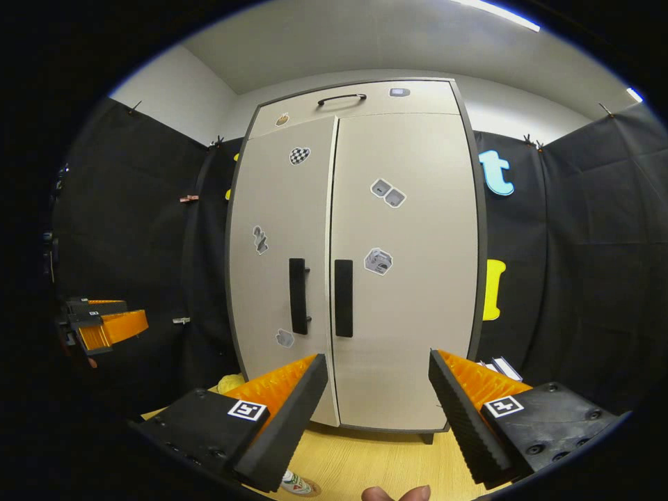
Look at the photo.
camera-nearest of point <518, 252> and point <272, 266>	Point <272, 266>
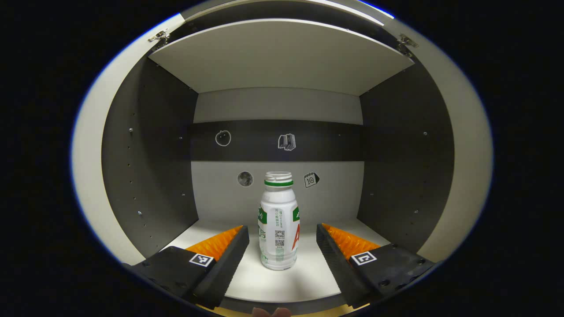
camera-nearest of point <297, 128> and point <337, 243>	Point <337, 243>
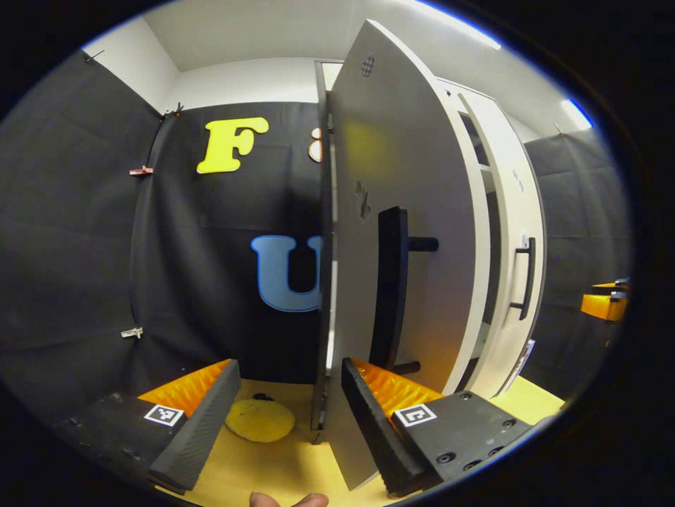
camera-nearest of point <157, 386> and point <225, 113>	Point <157, 386>
